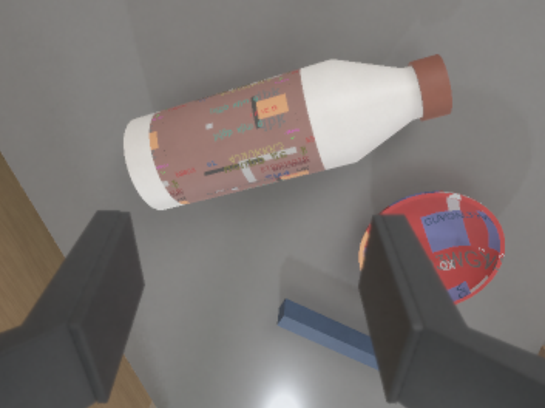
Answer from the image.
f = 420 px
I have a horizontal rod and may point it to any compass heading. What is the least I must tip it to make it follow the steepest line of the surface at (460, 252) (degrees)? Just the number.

29

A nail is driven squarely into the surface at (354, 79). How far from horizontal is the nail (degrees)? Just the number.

35

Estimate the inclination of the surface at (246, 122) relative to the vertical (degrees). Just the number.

58

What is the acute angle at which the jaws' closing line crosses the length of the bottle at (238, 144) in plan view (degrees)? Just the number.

19

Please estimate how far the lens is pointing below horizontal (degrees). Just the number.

62

